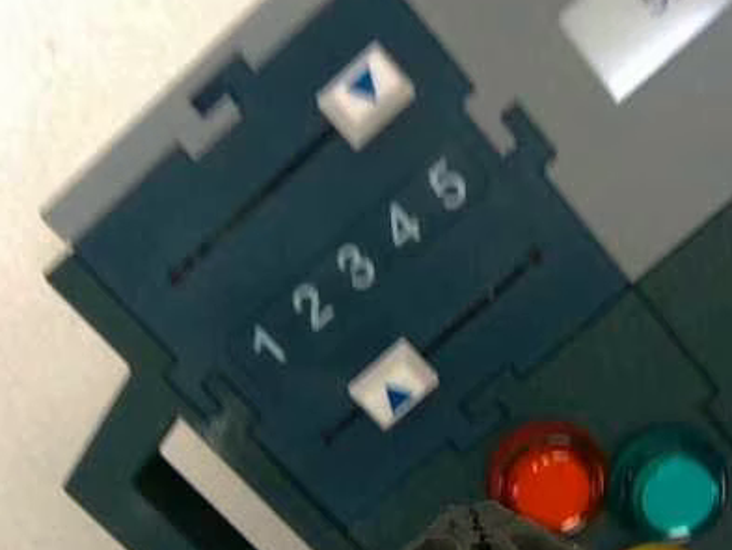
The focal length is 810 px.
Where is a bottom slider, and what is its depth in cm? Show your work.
Location: (395, 385)
Edges: (364, 410), (423, 358)
Apparent size = sqrt((423 - 364)**2 + (410 - 358)**2) = 79 px
Real size ~ 2.0 cm
Depth = focal length * real size / apparent size = 810 * 2.0 / 79 = 20.5 cm
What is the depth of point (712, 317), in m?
0.208
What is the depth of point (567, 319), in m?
0.206
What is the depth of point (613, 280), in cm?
20.4
